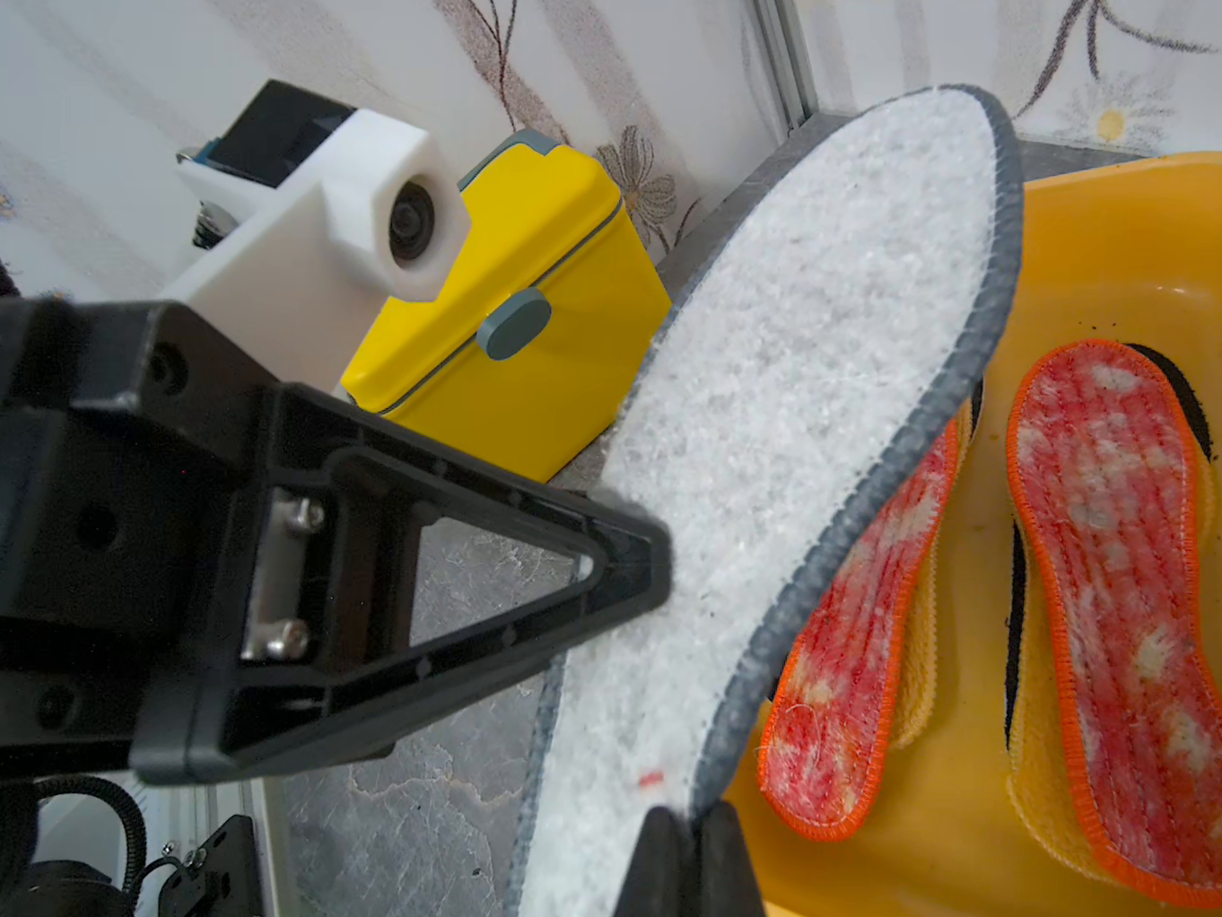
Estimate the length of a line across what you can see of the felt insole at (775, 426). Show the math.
Actual size ≈ 15.8 cm
Endpoints: (518, 845), (981, 91)
Apparent size = √((981 - 518)² + (845 - 91)²) = 885 px
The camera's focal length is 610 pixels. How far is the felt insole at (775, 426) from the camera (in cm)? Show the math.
Depth = focal length × actual size / apparent size = 610 × 15.8 / 885 = 10.9 cm
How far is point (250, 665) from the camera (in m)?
0.09
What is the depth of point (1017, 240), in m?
0.10
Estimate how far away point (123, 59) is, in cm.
38.8
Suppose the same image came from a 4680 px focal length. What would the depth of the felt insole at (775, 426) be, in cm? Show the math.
Depth = focal length × actual size / apparent size = 4680 × 15.8 / 885 = 83.6 cm
